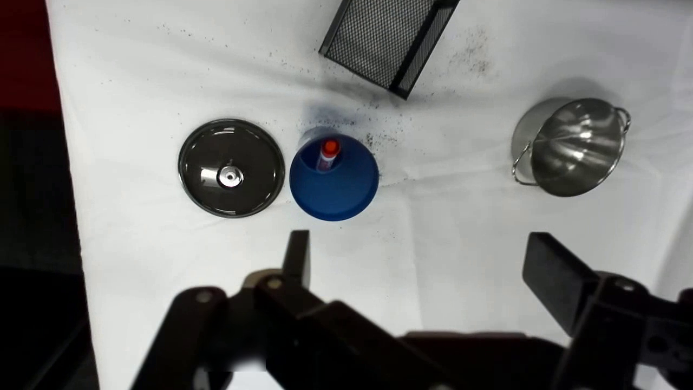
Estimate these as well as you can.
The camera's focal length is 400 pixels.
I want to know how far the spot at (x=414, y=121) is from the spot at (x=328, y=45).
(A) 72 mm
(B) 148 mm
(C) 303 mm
B
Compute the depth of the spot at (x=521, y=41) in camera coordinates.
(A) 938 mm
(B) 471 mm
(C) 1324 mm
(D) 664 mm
B
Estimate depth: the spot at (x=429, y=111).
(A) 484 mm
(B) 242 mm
A
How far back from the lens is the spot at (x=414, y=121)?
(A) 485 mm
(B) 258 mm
A
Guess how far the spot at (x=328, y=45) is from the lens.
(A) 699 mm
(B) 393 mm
B
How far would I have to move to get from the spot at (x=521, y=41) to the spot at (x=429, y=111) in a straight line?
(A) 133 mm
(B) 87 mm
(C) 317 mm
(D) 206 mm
A
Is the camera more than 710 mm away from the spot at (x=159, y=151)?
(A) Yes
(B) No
B
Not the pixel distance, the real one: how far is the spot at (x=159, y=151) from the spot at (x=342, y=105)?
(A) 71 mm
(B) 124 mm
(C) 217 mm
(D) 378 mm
C
